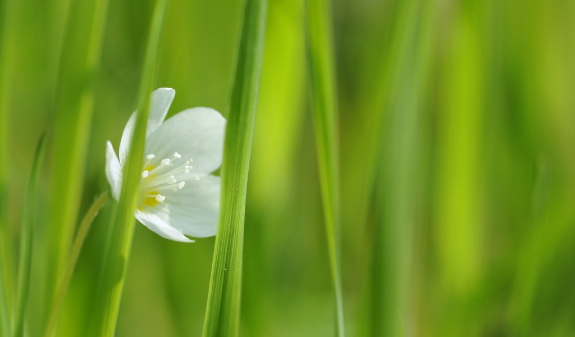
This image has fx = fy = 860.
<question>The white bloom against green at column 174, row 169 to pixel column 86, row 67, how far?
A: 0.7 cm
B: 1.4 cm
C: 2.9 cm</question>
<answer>C</answer>
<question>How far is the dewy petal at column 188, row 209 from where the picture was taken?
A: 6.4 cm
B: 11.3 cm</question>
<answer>B</answer>
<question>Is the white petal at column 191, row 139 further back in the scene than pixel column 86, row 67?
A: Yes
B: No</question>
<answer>B</answer>
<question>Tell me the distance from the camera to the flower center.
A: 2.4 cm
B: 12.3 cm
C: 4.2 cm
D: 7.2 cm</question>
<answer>B</answer>
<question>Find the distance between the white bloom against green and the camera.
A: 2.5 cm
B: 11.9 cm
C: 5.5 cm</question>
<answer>B</answer>
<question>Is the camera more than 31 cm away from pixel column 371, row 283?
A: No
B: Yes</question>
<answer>A</answer>
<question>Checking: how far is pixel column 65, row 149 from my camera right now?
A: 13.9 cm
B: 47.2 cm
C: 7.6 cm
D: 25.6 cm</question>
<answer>A</answer>
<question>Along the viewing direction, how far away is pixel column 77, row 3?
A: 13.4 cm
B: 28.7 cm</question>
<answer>A</answer>
